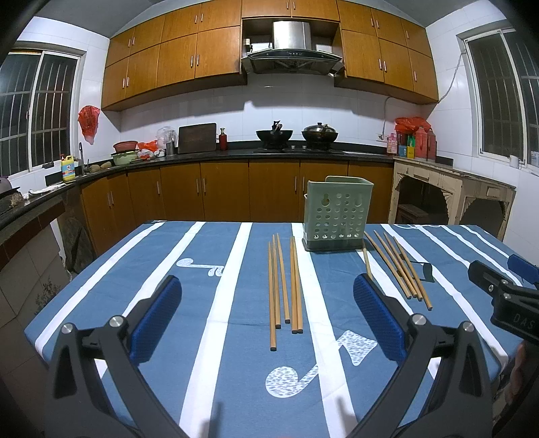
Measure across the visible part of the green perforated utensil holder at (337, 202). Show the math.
Real span: about 15.9 cm
Edge pixels: (335, 250), (340, 176)
Span in pixels = sqrt((340 - 335)^2 + (250 - 176)^2) = 74 px
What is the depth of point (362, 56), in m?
1.290
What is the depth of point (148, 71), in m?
1.383
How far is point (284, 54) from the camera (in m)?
1.293
